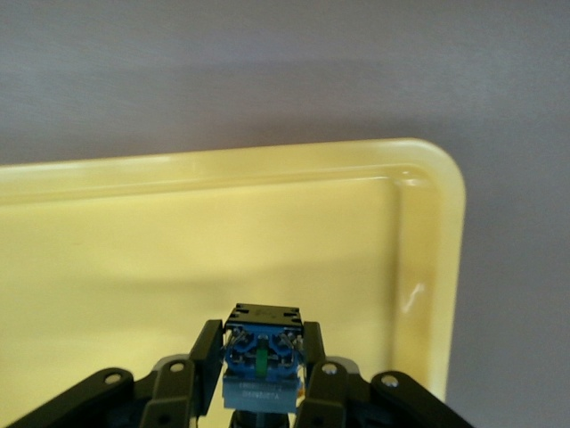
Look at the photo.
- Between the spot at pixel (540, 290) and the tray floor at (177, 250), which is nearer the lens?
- The tray floor at (177, 250) is in front.
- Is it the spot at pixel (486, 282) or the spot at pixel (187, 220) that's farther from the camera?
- The spot at pixel (486, 282) is farther.
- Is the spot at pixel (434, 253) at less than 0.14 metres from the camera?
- Nope.
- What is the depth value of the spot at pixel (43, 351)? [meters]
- Approximately 0.213 metres.
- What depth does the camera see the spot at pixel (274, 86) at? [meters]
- Somewhere near 0.188 metres.
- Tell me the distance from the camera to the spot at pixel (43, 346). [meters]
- Around 0.212 metres.
